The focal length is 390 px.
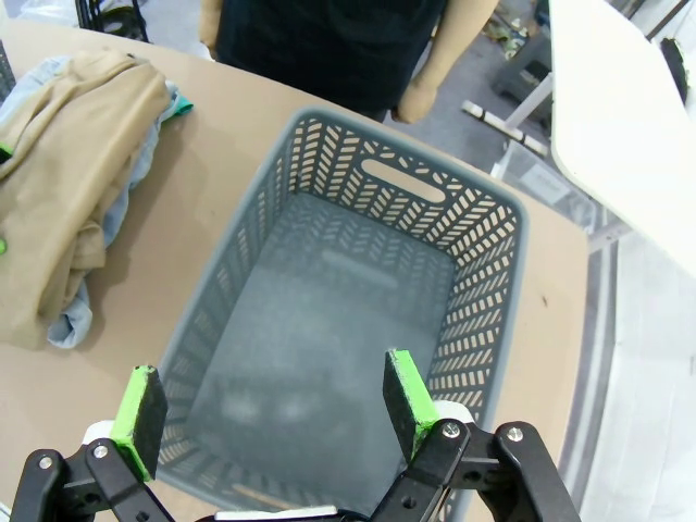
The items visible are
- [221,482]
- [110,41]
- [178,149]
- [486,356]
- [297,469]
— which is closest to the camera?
[221,482]

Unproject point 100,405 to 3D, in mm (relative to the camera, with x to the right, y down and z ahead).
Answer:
(-229, 125, 301)

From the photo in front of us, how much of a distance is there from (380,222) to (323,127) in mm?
132

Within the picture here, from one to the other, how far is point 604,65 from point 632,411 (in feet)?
3.977

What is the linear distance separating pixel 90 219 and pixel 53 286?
6.0 centimetres

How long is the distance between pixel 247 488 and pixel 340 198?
0.288 metres

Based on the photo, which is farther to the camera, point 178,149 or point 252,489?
point 178,149

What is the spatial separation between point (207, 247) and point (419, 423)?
326 millimetres

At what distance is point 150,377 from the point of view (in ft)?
0.369

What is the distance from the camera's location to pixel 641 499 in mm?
905

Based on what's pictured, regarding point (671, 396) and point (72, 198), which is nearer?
point (72, 198)

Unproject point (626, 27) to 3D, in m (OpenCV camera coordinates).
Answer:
(1.006, -0.874, 0.959)

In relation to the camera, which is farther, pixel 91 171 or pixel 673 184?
pixel 673 184

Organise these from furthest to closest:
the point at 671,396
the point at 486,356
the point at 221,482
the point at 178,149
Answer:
the point at 671,396 → the point at 178,149 → the point at 486,356 → the point at 221,482

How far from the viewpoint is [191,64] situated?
0.450m

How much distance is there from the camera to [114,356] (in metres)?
0.319

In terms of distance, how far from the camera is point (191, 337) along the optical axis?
0.252 m

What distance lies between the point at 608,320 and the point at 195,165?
1731mm

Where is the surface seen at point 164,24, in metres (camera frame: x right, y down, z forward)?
(-0.922, -1.238, 1.562)

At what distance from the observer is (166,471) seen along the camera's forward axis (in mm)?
198

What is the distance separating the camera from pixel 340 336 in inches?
14.63

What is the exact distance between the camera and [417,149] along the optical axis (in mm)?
316

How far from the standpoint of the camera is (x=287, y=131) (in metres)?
0.293
